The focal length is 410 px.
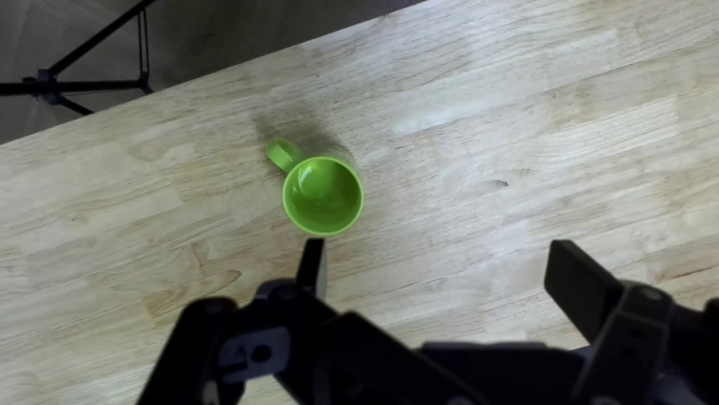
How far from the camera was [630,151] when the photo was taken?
52.1 cm

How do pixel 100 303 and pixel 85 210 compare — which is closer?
pixel 85 210

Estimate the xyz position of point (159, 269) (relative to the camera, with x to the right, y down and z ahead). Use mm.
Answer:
(-272, 87, 555)

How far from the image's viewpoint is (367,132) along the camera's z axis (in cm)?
50.7

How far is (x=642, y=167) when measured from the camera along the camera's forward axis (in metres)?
0.53

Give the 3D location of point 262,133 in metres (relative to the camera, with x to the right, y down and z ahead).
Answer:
(-0.122, -0.088, 0.505)

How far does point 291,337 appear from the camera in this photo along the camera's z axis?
10.7 cm

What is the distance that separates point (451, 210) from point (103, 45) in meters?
1.09

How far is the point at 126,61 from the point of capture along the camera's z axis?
113.1cm

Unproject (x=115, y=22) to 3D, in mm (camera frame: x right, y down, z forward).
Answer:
(-524, -388, 880)

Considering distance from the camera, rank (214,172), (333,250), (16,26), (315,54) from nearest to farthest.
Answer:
(315,54), (214,172), (333,250), (16,26)

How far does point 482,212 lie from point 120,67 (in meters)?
1.09

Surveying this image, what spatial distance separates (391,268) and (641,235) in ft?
1.11

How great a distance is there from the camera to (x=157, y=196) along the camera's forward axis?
1.722 feet

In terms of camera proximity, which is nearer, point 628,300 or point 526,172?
point 628,300

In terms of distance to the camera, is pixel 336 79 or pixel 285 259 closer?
pixel 336 79

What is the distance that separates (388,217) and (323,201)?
0.09 metres

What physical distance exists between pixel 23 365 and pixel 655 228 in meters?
0.91

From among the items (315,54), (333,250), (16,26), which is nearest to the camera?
(315,54)

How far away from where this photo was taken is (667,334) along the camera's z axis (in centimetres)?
9.2

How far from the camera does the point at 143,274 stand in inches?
21.89

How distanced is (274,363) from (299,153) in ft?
1.22

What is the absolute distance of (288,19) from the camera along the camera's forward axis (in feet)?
3.66
